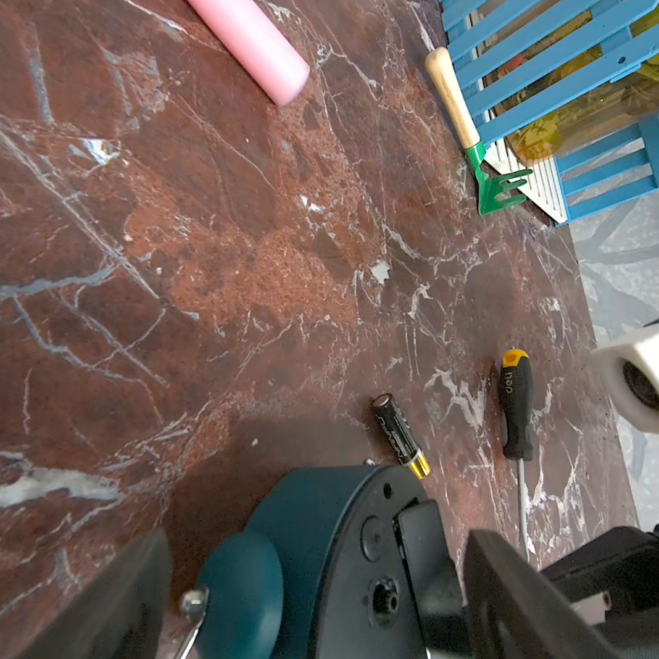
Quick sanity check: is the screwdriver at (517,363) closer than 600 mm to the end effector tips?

Yep.

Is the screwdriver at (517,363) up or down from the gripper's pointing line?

Down.

